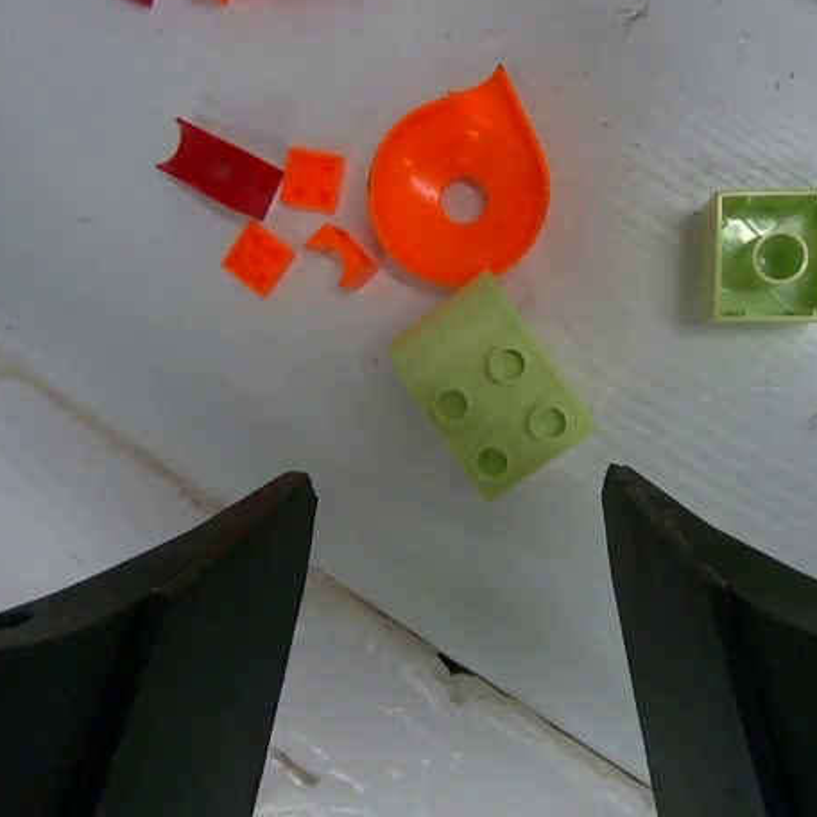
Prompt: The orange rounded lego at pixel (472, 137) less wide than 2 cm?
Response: No

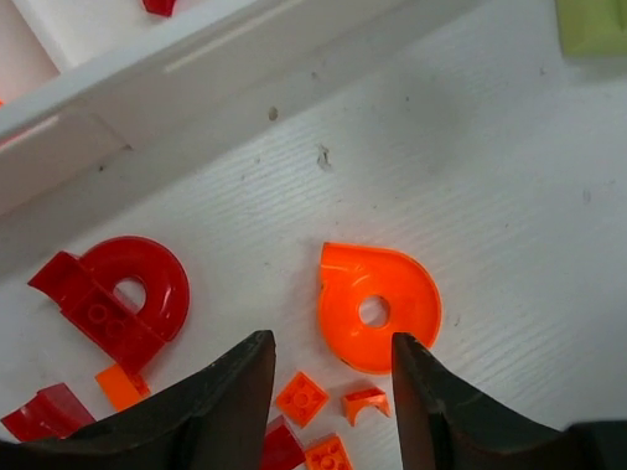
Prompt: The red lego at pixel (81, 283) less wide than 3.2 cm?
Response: No

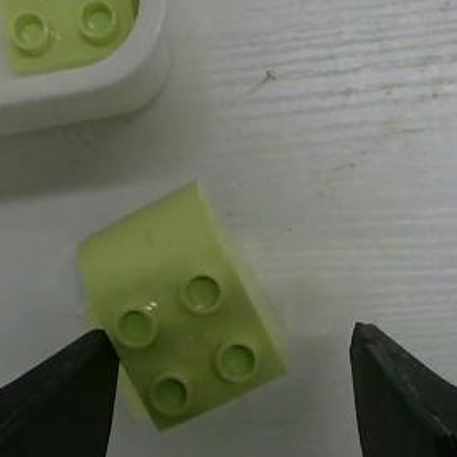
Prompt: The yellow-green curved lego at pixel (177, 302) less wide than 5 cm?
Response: Yes

